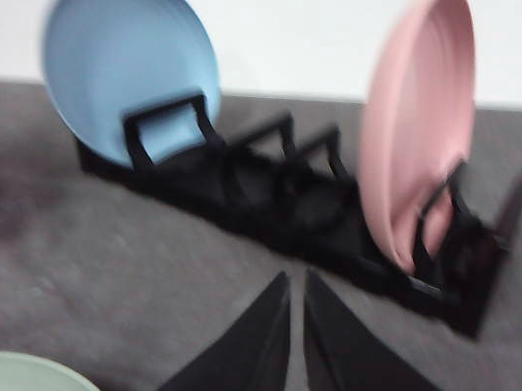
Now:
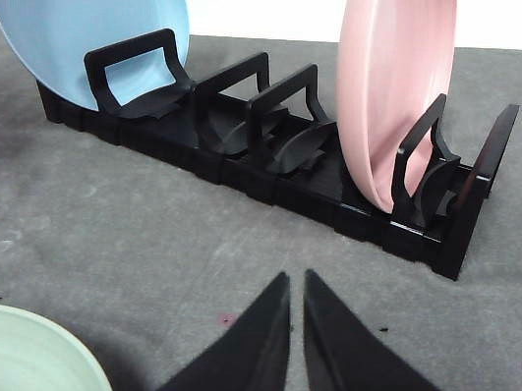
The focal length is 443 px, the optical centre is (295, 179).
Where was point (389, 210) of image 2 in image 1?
[407, 266]
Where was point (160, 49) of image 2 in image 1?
[192, 110]
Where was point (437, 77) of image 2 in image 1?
[456, 139]
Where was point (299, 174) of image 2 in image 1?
[320, 230]
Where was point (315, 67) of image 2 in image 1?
[338, 129]
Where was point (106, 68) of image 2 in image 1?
[140, 125]
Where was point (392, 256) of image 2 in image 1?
[410, 312]
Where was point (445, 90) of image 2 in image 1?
[464, 152]
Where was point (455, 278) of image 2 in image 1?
[473, 335]
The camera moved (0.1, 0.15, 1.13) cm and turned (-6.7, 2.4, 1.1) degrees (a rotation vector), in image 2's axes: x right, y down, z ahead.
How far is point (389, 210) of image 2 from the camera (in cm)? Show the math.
Same point in image 1: (407, 266)
Lens distortion: small
Without the rotation = (407, 266) rotated by (6.7, -2.4, -1.1) degrees = (387, 211)
Shift in x = 387 - 389 = -2 px, too small to triangulate
Estimated depth ≈ 28.8 cm
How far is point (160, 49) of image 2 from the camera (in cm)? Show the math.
Same point in image 1: (192, 110)
Lens distortion: small
Without the rotation = (192, 110) rotated by (6.7, -2.4, -1.1) degrees = (167, 57)
Shift in y = 57 - 49 = 8 px, too small to triangulate
Estimated depth ≈ 45.2 cm
